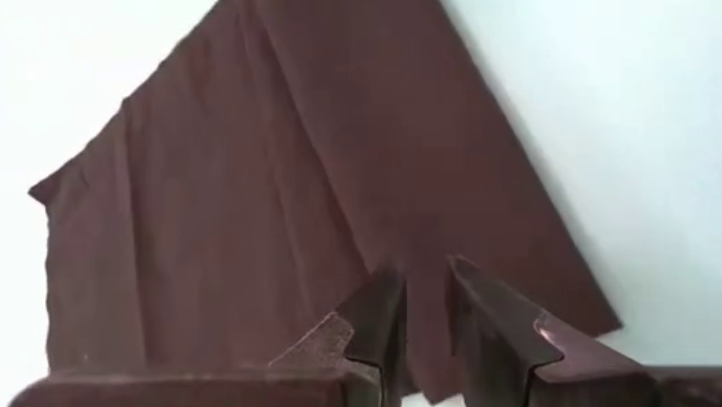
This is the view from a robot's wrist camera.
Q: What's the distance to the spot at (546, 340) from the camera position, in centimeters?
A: around 6.4 cm
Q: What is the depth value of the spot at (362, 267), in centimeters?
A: around 15.1 cm
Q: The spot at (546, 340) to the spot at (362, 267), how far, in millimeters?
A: around 91 mm
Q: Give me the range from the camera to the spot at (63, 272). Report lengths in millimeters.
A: around 299 mm
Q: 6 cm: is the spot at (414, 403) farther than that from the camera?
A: yes
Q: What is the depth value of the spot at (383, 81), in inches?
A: around 6.3 in
